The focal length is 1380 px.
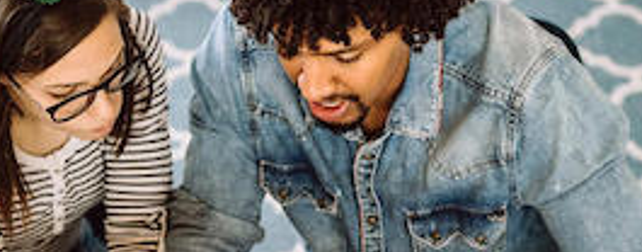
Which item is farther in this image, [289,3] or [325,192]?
[325,192]

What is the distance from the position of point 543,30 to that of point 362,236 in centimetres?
33

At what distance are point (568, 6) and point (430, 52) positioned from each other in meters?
1.96

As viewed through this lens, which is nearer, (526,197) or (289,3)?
(289,3)

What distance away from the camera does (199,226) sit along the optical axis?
5.50 ft

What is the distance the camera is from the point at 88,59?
153 cm

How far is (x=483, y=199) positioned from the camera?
5.34 ft

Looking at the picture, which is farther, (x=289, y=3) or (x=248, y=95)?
(x=248, y=95)

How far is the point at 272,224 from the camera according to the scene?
2874 mm

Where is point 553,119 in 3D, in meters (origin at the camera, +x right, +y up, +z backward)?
(0.25, 0.01, -1.51)

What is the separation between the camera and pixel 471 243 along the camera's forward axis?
5.52 feet

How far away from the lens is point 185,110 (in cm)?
316

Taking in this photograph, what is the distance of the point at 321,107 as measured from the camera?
1496mm

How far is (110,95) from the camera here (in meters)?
1.59

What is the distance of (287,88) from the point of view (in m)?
1.61

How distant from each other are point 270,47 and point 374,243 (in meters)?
0.29

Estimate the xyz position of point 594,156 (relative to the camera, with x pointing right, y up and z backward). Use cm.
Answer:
(30, -3, -152)

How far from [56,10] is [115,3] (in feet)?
0.30

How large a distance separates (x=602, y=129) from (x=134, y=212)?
0.59m

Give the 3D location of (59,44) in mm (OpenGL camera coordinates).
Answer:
(-286, 89, -1501)

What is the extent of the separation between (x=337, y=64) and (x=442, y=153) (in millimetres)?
217
